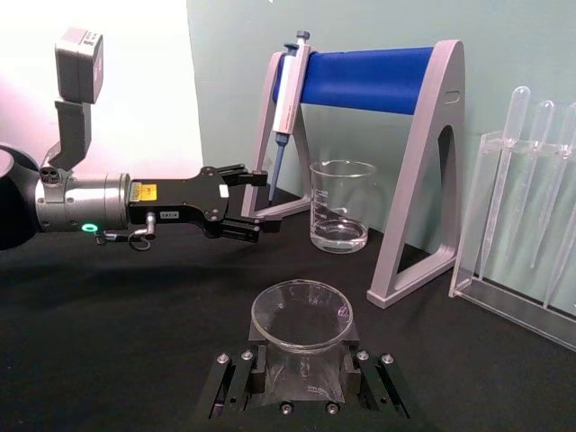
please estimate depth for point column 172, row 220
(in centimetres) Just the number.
35.5

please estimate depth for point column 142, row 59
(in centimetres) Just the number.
93.5

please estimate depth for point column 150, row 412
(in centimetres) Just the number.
27.1

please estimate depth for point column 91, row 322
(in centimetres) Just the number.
37.1

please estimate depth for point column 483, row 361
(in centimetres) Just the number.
31.8

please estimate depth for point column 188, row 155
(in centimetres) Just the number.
109.0

